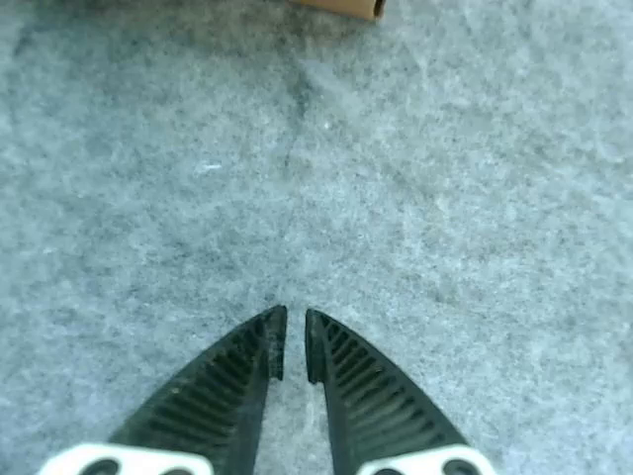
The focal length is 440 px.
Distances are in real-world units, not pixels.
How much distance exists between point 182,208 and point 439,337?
88 mm

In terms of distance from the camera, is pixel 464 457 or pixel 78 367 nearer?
pixel 464 457

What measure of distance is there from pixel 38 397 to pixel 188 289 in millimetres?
51

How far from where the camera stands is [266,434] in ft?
0.426

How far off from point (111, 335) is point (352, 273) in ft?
0.239

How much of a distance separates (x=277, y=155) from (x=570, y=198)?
9.5 cm

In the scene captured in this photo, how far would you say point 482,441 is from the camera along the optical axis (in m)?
0.134

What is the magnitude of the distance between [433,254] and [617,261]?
6.0 cm

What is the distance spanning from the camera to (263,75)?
0.468ft

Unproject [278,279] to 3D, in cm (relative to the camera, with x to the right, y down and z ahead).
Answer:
(-1.5, 1.3, 13.5)

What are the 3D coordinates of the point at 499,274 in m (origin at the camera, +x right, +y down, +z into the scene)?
(0.054, 0.012, 0.141)

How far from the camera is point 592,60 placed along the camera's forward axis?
15.2 centimetres

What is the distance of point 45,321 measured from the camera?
0.129m

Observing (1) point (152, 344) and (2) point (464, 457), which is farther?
(1) point (152, 344)

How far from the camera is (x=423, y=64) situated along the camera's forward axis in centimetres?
14.7

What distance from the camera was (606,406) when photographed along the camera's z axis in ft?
0.453

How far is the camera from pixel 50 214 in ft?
0.434

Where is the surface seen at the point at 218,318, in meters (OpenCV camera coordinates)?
(-0.032, 0.024, 0.133)

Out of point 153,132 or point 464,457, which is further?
point 153,132

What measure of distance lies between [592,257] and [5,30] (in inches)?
7.84

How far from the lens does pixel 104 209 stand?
0.439 feet
